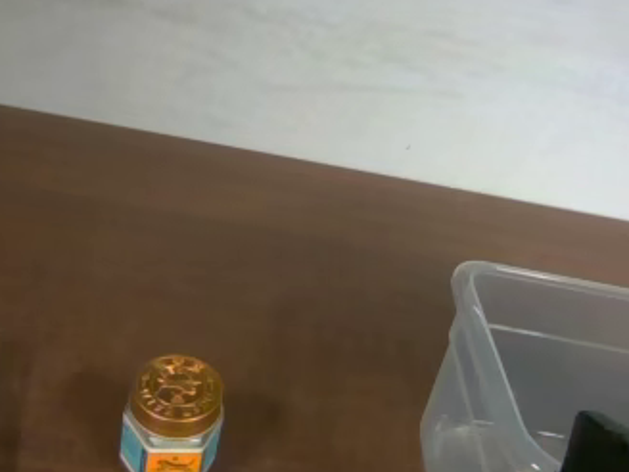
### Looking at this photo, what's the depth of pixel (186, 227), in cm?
47.1 centimetres, roughly.

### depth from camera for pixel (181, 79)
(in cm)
Looks like 58.5 centimetres.

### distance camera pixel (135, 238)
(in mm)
The depth is 442 millimetres.

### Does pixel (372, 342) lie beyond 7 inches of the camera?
yes

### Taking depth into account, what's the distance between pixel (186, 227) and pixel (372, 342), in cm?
approx 16.8 centimetres

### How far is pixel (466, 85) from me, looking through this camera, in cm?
59.7 centimetres or so.

